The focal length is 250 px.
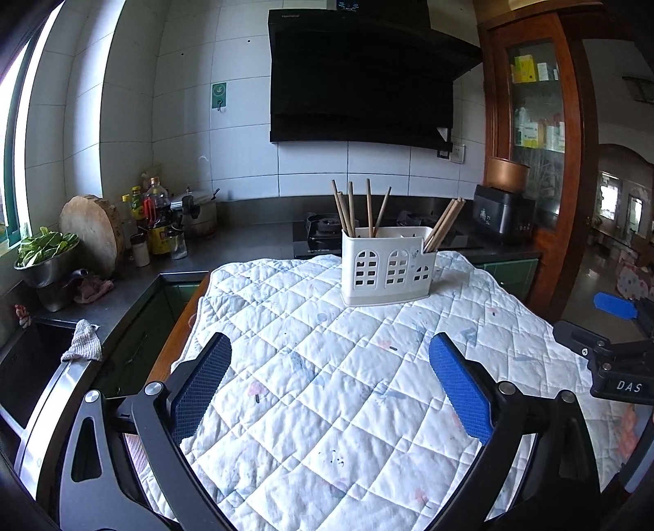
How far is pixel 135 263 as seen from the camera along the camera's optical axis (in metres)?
0.717

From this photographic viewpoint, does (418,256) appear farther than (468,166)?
No

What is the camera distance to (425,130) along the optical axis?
1053mm

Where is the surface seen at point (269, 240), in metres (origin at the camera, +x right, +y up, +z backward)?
(-0.225, 0.089, -0.927)

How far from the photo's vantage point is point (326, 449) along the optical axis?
0.734 feet

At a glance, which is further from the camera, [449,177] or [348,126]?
[449,177]

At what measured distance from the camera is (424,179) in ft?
4.005

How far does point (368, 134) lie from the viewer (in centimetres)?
102.9

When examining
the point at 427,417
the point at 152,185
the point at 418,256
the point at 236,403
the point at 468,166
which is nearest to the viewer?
the point at 427,417

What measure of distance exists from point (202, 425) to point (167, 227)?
2.393ft

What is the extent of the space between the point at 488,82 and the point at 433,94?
0.497 meters

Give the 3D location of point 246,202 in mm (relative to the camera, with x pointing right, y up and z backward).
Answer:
(-390, 289, -1114)

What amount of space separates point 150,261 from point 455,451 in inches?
38.38

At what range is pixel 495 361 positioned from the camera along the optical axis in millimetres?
327

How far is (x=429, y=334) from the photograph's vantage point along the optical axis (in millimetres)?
413

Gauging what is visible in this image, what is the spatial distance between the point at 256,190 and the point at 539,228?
1395 millimetres

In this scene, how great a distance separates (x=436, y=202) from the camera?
4.118ft
